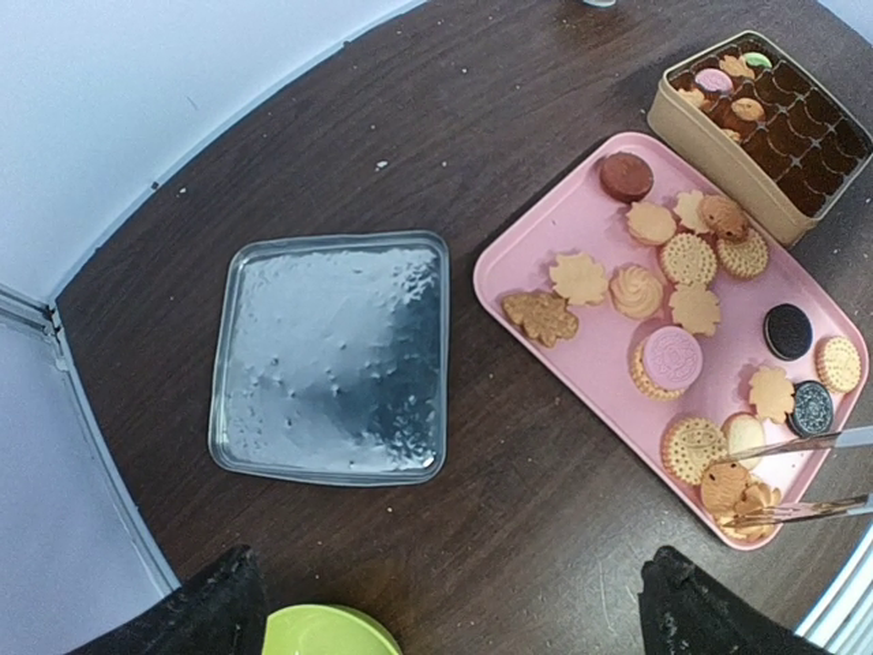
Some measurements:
Input: Were the photo reflected across its horizontal midline, where would the pink tray at [577, 219] end up, right or left?
Options: left | right
Output: right
Input: Ignoring the half of the frame that the part of the pink tray at [577, 219] is missing from, which half remains to look at, right or left?
Options: right | left
Output: right
